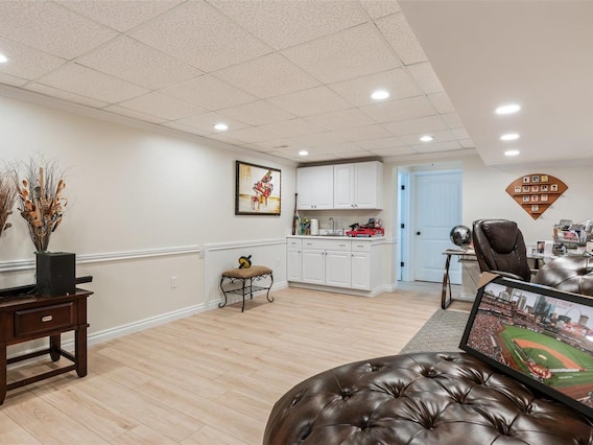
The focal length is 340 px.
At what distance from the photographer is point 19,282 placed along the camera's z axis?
288cm

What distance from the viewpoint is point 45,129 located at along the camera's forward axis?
304cm

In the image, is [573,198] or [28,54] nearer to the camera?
[28,54]

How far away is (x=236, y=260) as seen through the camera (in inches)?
199

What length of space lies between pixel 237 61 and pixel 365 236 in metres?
3.93

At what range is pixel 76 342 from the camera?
2.66m

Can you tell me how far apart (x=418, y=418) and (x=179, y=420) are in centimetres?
164

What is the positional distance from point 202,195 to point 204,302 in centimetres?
142

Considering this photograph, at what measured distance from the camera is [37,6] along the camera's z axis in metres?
1.72

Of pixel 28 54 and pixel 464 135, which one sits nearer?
pixel 28 54

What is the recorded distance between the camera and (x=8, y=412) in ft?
7.28

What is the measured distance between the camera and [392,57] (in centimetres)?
220

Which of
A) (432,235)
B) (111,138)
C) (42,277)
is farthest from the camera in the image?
(432,235)

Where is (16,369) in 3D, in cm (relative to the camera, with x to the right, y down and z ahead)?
(-231, 121, 284)

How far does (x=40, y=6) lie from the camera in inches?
67.6

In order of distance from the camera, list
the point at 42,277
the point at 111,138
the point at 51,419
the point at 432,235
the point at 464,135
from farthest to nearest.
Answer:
the point at 432,235 > the point at 464,135 > the point at 111,138 > the point at 42,277 > the point at 51,419

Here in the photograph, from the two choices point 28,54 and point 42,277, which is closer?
point 28,54

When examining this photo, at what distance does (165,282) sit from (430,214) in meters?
5.05

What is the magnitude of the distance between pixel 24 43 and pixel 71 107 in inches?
46.7

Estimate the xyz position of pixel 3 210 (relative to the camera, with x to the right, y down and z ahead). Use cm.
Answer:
(-224, -9, 263)

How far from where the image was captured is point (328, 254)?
5.71 metres

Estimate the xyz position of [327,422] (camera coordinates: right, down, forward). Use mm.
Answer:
(101, 650, 1106)

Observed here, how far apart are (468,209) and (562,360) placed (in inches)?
175
